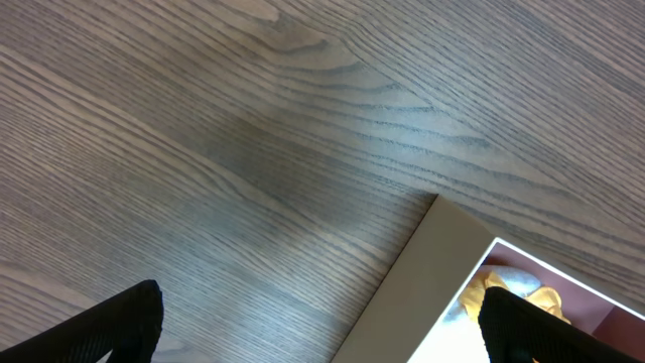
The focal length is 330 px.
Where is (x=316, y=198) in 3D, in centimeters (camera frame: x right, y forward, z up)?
(-0.6, 26.2, -1.2)

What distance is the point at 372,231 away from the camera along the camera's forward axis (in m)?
0.267

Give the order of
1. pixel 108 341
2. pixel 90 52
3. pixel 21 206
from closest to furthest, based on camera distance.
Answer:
pixel 108 341 → pixel 90 52 → pixel 21 206

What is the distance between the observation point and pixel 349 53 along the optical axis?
0.786 feet

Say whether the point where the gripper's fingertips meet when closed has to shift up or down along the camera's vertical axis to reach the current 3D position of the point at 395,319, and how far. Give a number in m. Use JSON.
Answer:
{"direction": "down", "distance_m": 0.060}

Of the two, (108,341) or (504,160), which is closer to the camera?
(108,341)

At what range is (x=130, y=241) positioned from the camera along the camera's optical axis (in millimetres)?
269

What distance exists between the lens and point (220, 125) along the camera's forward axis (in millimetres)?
250

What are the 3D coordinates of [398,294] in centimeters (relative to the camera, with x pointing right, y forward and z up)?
(5.4, 23.9, -8.2)

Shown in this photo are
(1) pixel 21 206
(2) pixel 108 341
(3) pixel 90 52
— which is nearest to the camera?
(2) pixel 108 341

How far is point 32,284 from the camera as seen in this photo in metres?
0.277

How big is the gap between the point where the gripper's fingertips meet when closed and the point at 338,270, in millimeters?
184

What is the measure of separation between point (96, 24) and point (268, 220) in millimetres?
191

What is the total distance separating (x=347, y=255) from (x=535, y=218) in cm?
15.7

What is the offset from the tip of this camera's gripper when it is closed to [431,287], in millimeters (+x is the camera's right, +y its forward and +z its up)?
(67, 107, -31)

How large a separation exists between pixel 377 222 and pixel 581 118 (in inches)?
6.92

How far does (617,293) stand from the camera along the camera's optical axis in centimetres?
28.0

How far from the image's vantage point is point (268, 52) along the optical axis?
23.9cm

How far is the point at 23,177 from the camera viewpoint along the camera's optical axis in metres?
0.257

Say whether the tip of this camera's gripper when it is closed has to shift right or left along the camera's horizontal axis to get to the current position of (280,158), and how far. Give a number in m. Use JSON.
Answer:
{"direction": "left", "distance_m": 0.033}

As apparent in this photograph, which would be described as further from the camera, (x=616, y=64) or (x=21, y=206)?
(x=21, y=206)

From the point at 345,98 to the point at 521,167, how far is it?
0.493 feet

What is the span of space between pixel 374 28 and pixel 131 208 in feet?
0.770

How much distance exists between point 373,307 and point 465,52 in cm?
20.9

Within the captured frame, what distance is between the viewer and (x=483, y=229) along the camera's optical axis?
182mm

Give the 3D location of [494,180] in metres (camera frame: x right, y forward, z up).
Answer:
(0.135, 0.259, 0.001)

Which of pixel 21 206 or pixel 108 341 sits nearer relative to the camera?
pixel 108 341
